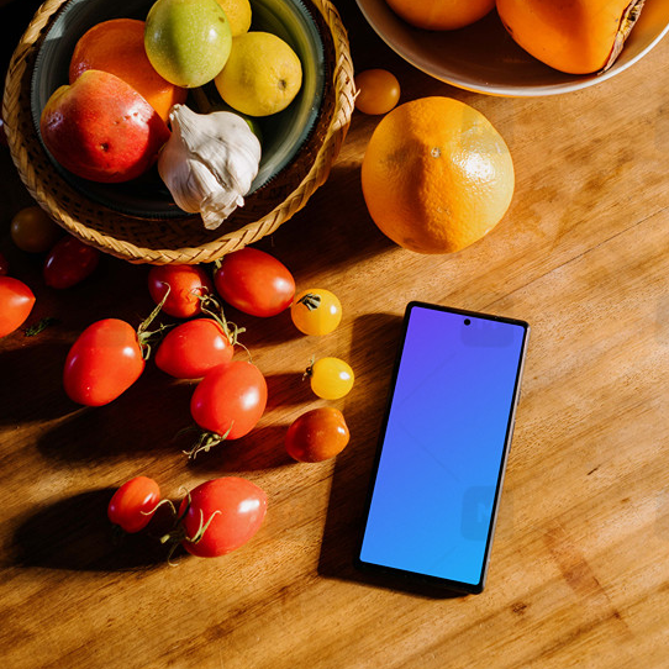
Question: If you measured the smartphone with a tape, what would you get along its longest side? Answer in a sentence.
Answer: The real-world length of the smartphone comes to approximately 16.8 cm.

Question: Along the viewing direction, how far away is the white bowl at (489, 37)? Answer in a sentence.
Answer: The white bowl at (489, 37) has a depth from the camera of 85.8 cm.

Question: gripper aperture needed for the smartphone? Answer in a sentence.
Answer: The physical width of the smartphone comes out to 7.8 cm.

